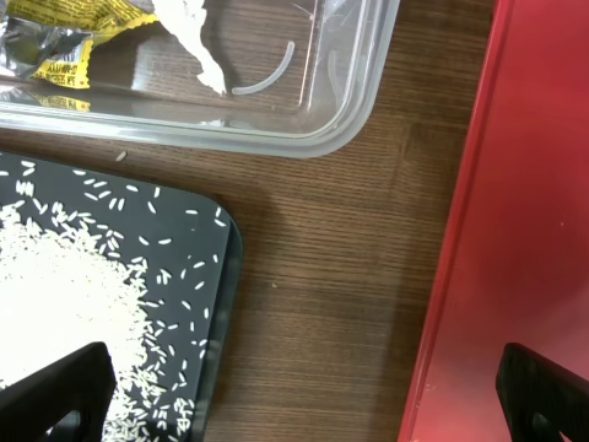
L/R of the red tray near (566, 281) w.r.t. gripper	Right.
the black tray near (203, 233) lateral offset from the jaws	Left 2.2 inches.
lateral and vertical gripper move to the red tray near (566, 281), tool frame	Right 6.2 inches; down 2.6 inches.
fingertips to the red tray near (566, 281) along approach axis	5.1 inches.
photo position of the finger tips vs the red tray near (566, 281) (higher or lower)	Lower.
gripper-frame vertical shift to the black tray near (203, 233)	Down 1.1 inches.
